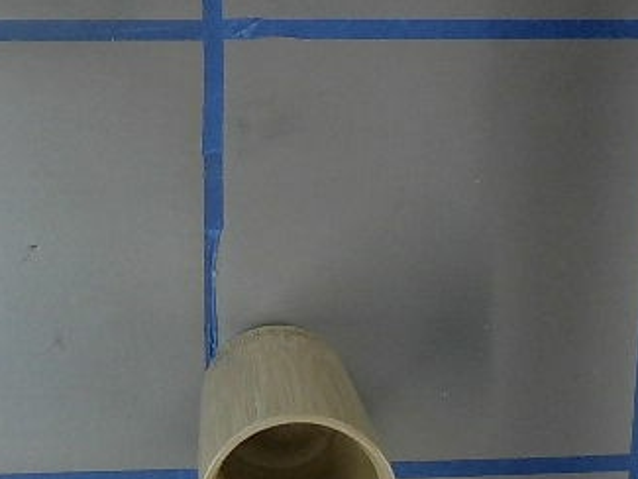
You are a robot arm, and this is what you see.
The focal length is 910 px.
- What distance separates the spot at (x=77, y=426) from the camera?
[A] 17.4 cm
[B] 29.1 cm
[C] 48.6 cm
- C
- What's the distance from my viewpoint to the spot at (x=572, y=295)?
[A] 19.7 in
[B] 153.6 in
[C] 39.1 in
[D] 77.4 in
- A
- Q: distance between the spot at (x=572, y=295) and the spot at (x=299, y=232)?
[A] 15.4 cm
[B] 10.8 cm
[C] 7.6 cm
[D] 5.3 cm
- A
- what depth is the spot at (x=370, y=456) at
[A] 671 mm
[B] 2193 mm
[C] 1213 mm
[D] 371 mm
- D
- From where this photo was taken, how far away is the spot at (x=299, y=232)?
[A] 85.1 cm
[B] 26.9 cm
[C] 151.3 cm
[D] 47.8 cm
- D
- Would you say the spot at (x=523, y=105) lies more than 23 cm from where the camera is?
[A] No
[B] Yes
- B
